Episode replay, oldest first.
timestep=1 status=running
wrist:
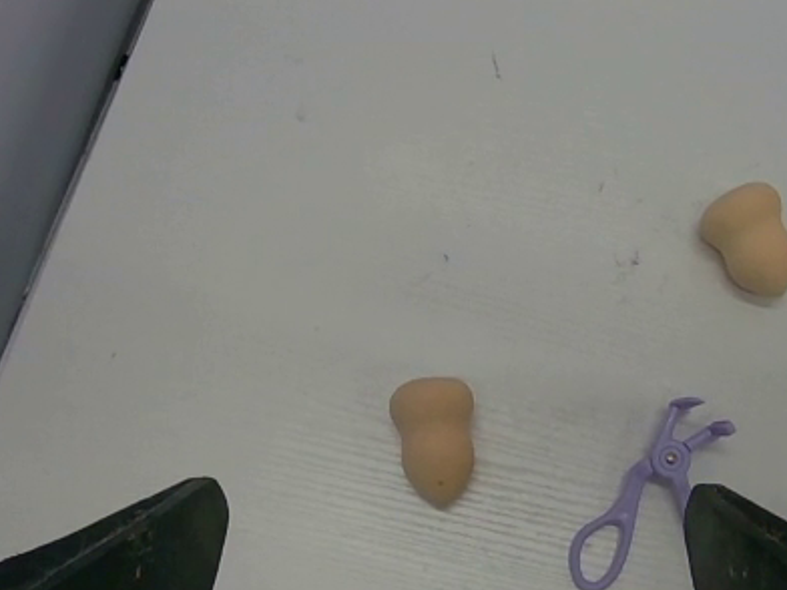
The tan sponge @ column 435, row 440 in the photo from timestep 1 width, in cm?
3.3
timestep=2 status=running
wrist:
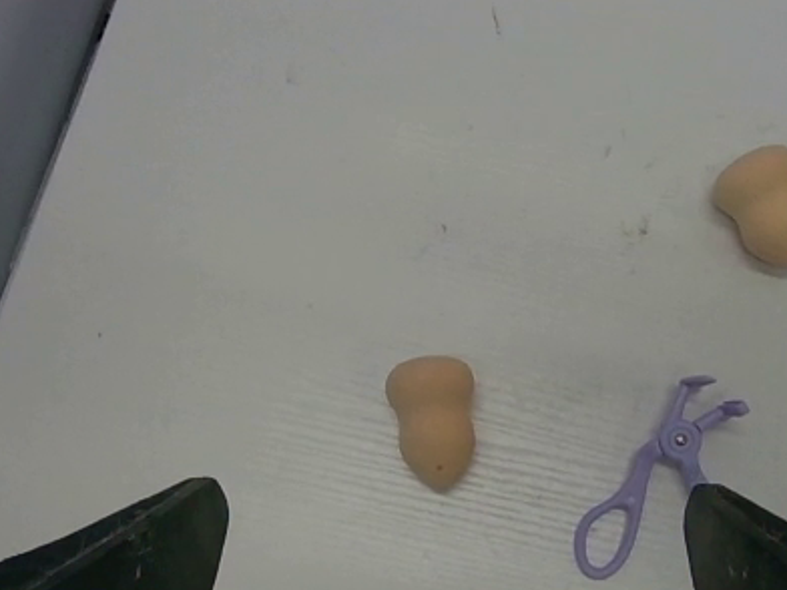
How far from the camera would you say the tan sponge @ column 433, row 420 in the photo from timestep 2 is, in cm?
32.7
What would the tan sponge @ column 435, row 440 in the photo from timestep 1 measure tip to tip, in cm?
5.6
